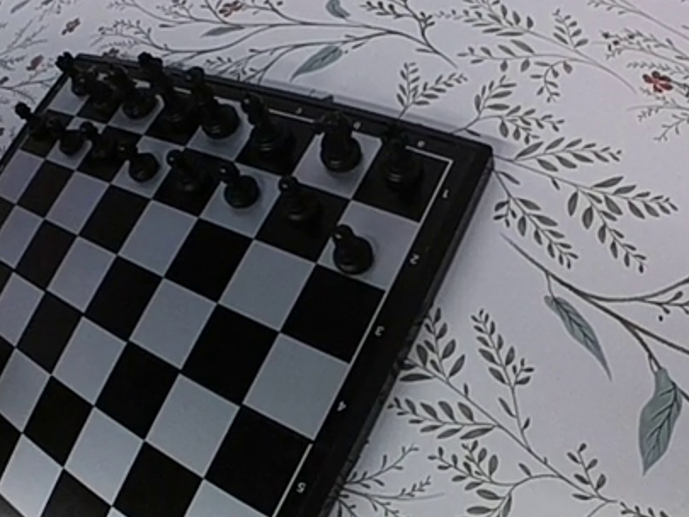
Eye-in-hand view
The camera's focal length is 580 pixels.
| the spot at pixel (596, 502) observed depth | 18.4 centimetres |
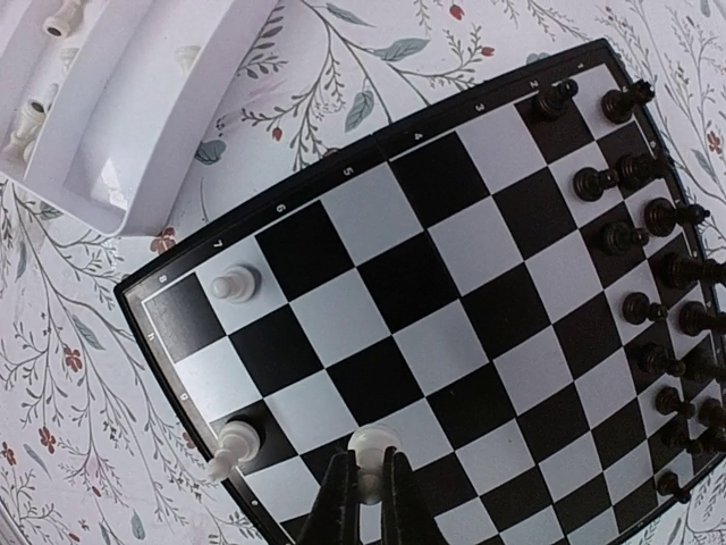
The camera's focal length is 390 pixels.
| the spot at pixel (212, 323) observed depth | 15.8 centimetres |
